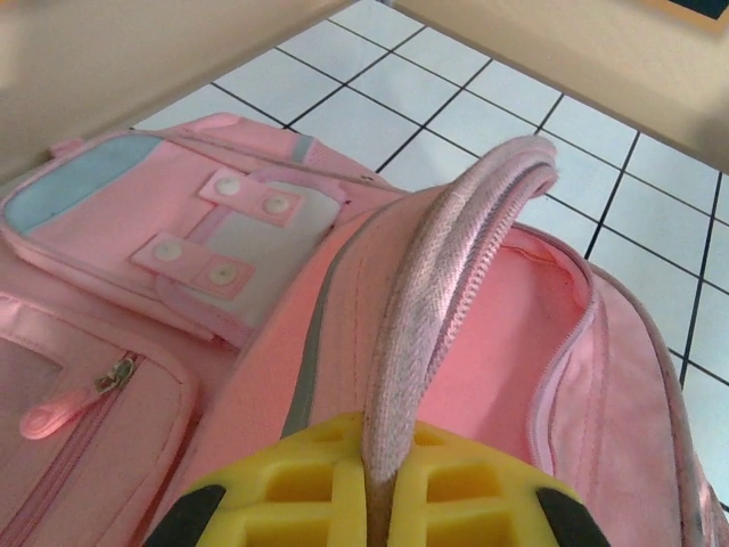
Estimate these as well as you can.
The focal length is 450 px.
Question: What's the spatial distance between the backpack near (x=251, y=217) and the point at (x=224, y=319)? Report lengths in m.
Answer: 0.077 metres

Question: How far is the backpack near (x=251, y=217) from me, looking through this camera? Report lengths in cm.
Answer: 30.1 centimetres

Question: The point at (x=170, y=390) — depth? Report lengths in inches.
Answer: 9.3 inches

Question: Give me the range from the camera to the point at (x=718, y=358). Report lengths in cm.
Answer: 36.4 centimetres

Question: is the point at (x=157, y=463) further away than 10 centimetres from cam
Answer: Yes

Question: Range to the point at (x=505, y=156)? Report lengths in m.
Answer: 0.099 metres

